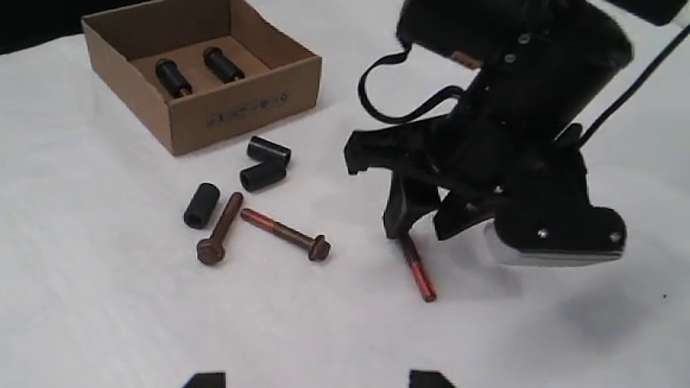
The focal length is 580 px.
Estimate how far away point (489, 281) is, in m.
0.44
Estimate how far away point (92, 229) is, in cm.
41.0
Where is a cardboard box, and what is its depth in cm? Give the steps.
Position in the image: (245, 107)
Edge pixels: (112, 91), (303, 45)
Size in pixels = √((303 − 112)² + (91 − 45)²) = 196 px
Actual size ≈ 16.9 cm
Depth = focal length × actual size / size in pixels = 580 × 16.9 / 196 = 50.0 cm
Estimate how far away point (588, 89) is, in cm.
27.5
